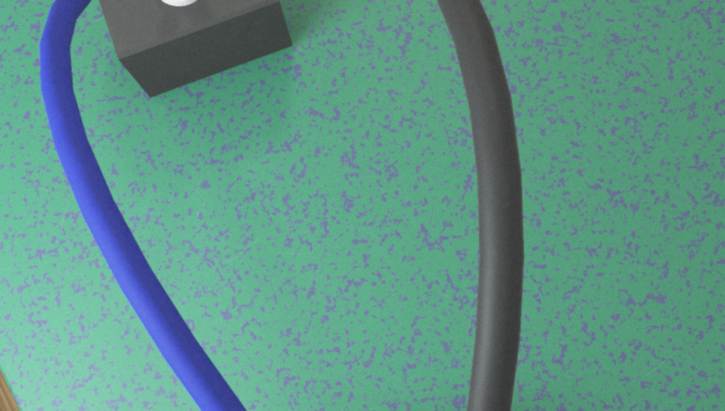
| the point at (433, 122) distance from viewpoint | 51 centimetres. |
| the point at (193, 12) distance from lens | 46 centimetres. |
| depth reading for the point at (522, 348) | 48 centimetres. |
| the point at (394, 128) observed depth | 51 centimetres. |
